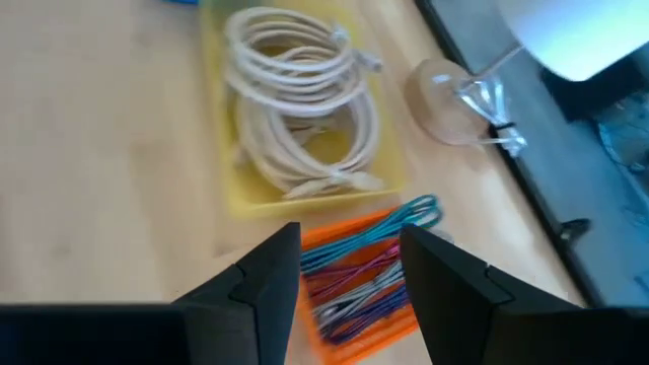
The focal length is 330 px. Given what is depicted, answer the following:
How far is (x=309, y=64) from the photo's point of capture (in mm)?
319

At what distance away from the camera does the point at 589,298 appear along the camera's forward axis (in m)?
0.48

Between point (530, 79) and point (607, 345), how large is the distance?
3002 millimetres

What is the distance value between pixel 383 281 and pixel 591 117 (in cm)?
305.5

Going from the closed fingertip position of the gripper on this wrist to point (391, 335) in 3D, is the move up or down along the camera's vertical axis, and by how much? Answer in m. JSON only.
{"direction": "down", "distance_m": 0.118}

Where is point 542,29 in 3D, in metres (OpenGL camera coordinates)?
(0.219, 0.150, -0.325)

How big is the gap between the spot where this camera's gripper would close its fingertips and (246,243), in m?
0.23

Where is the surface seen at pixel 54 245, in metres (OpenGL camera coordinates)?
(-0.215, -0.053, -0.262)

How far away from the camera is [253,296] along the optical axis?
6.0 cm

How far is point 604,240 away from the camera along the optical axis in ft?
6.84

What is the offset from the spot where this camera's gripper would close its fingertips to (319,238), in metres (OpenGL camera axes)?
(-0.013, -0.035, -0.195)

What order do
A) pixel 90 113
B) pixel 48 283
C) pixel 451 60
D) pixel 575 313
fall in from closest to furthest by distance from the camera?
1. pixel 575 313
2. pixel 48 283
3. pixel 90 113
4. pixel 451 60

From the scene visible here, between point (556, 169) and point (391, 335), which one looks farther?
point (556, 169)

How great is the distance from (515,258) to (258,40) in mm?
451

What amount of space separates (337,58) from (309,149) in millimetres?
109

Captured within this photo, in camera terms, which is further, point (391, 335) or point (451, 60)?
point (451, 60)

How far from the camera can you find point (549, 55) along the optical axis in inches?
13.18

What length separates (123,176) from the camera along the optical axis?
30.0 centimetres

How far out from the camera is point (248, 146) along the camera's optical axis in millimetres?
321

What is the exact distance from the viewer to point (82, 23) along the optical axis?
339 millimetres

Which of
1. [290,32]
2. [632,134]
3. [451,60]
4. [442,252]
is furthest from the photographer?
[632,134]

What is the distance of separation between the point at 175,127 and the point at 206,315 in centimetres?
33.6

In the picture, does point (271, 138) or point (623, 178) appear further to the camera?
point (623, 178)

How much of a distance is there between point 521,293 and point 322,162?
1.095ft

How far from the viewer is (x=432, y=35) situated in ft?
1.95

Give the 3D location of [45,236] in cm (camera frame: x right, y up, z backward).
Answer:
(-22.2, -4.5, -26.1)

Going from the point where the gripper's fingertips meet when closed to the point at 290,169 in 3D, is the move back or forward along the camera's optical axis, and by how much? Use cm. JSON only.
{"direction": "forward", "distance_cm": 21.5}
